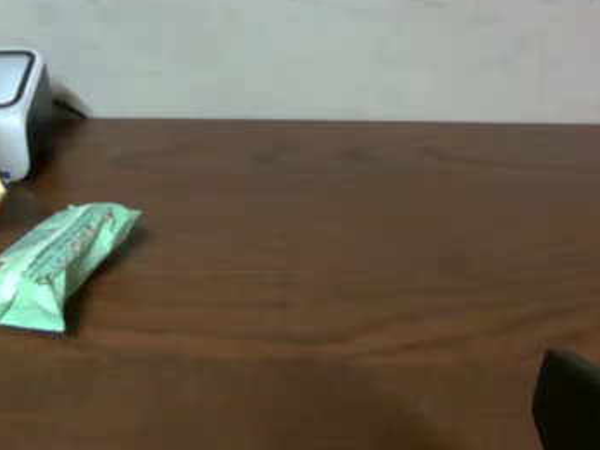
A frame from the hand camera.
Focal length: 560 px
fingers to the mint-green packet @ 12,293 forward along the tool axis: 8.0 inches
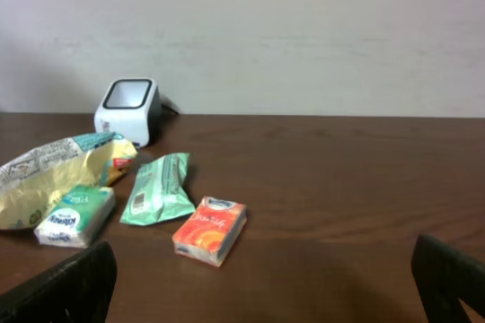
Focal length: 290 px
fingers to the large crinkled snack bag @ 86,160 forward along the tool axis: 9.9 inches
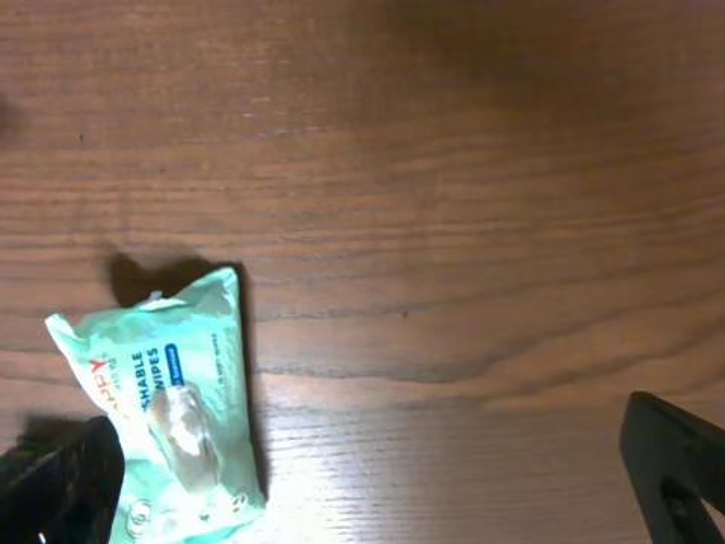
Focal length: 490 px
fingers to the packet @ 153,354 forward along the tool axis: 3.6 inches
